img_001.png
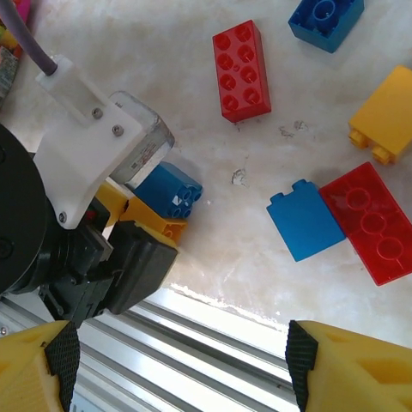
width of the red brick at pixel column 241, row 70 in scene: 0.034 metres
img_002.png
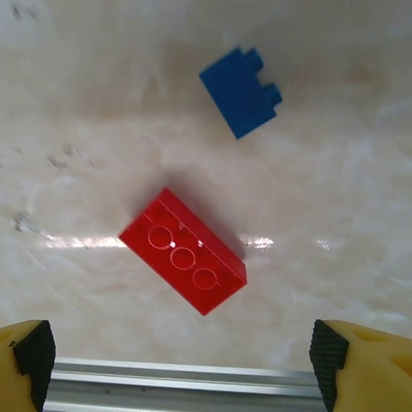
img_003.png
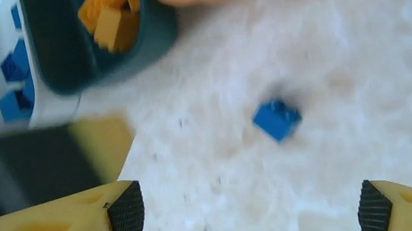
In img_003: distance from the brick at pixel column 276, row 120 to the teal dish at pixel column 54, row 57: 0.274 metres
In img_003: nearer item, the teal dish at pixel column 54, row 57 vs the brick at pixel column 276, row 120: The brick
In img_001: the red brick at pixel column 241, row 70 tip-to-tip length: 0.066 metres
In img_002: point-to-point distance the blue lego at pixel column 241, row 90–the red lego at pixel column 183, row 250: 0.081 metres
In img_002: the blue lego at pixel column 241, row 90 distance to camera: 0.136 metres
